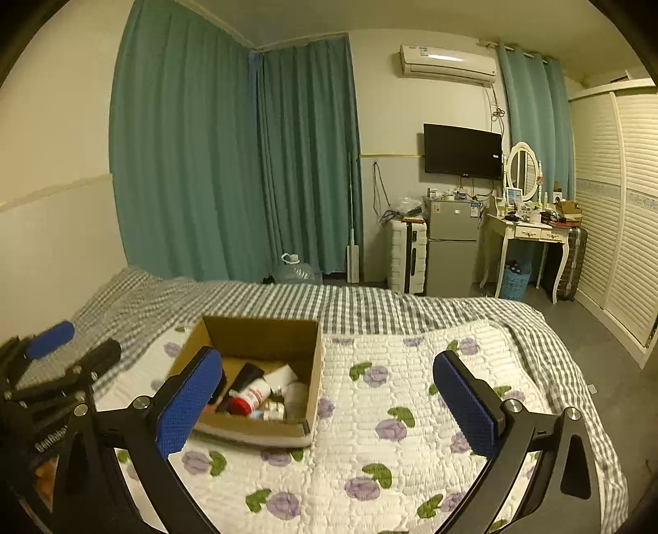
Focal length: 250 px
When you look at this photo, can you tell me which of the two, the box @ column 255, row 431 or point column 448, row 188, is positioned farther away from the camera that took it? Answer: point column 448, row 188
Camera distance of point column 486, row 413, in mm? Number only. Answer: 61
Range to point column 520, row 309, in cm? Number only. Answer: 52.3
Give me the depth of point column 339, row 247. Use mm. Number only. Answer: 2401
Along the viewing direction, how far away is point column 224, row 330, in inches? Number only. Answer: 16.9
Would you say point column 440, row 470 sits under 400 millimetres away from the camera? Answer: yes
